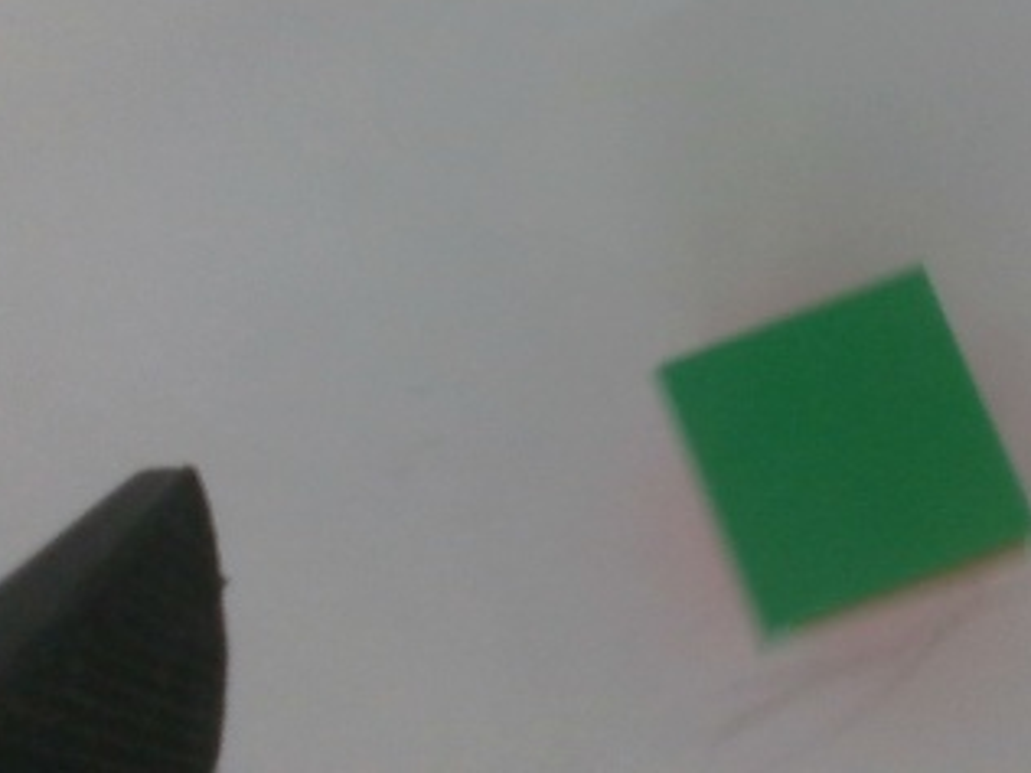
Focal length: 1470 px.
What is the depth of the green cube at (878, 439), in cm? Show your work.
True size ≈ 4.7 cm
Endpoints: (711, 506), (981, 398)
Size in pixels = √((981 - 711)² + (506 - 398)²) = 291 px
Distance = focal length × true size / size in pixels = 1470 × 4.7 / 291 = 23.7 cm
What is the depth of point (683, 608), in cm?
33.9
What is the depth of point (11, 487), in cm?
36.8
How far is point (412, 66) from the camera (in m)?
0.385
